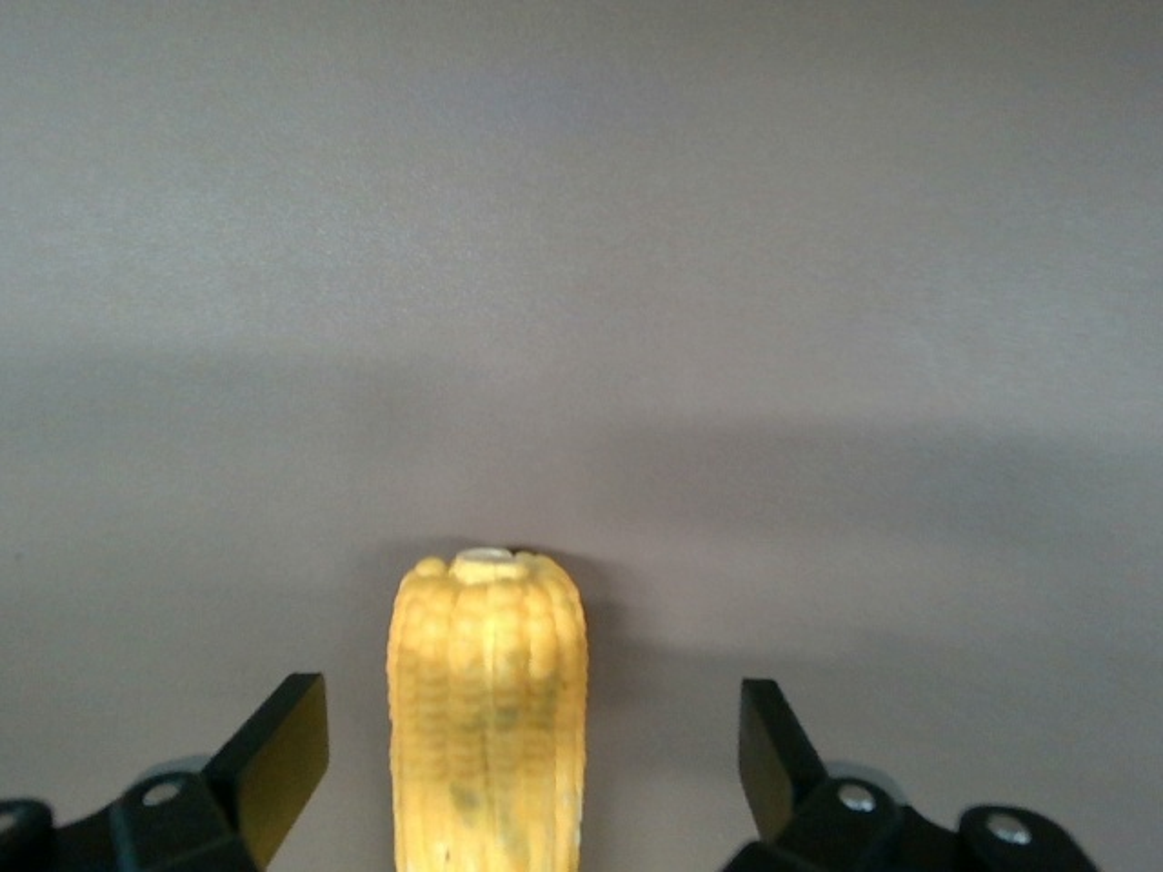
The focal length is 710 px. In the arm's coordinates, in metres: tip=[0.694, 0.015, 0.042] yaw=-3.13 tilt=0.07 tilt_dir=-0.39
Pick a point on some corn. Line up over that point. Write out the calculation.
Corn: pixel (486, 636)
Spot straight below the gripper: (539, 694)
Gap right in the picture ~ -0.012 m
Gap up in the picture ~ 0.015 m
Picture right, in the arm's axes = (cos(yaw), sin(yaw)) = (cos(-3.13), sin(-3.13)) = (-1.000, -0.012)
Picture up, in the arm's axes = (-sin(yaw), cos(yaw)) = (0.012, -1.000)
Move = gap right * picture right + gap up * picture up = -0.012 * (-1.000, -0.012) + 0.015 * (0.012, -1.000) = (0.012, -0.015) m
Target = tip + move = (0.694, 0.015) + (0.012, -0.015) = (0.706, 0.000) m
Length of the move = sqrt(0.012**2 + (-0.015)**2) = 0.019 m
Lined up already (within 0.02 m)? 0.019 < 0.02, so yes
